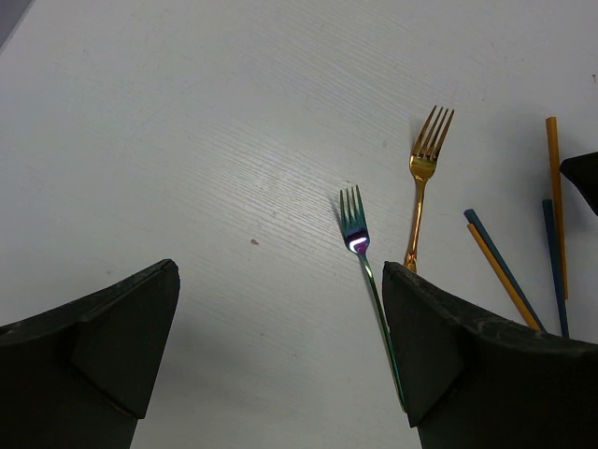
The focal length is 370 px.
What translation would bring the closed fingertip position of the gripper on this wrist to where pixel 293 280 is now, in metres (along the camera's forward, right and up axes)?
(0.171, 0.007, -0.029)

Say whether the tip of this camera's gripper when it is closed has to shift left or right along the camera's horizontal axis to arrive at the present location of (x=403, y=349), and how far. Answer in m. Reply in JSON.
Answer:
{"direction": "right", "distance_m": 0.042}

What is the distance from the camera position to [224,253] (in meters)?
0.31

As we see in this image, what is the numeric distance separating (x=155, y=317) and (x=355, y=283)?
230 millimetres

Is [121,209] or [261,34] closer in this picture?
[121,209]

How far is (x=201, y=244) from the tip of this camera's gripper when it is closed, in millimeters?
175

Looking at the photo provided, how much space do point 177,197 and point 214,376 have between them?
152 mm

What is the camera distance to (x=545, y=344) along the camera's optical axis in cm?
6.6

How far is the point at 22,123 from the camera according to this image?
0.957 ft

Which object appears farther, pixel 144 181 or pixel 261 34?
pixel 261 34

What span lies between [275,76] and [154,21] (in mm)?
113

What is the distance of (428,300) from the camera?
0.325 feet

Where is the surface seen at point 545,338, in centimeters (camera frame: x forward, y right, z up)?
(7.4, 5.2, -2.2)

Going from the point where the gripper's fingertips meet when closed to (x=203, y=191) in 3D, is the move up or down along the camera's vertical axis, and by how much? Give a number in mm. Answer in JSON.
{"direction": "up", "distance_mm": 48}

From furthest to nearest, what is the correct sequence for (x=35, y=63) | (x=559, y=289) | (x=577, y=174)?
(x=559, y=289) → (x=577, y=174) → (x=35, y=63)

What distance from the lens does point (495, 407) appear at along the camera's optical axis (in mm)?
67

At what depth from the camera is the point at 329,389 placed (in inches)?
12.61

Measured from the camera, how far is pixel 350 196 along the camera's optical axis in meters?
0.33

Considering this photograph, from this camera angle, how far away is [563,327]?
36.3 centimetres

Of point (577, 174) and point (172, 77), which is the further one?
point (577, 174)

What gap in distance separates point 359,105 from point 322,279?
6.47 inches

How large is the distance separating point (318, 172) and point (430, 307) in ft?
0.80

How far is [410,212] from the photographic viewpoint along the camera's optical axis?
1.127 ft

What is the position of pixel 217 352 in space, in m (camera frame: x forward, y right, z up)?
(0.306, -0.062, -0.104)

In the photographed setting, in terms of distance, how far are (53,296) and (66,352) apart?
255mm

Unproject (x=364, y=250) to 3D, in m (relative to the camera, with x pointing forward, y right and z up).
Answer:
(0.330, 0.066, -0.020)

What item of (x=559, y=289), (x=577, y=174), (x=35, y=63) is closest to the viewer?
(x=35, y=63)
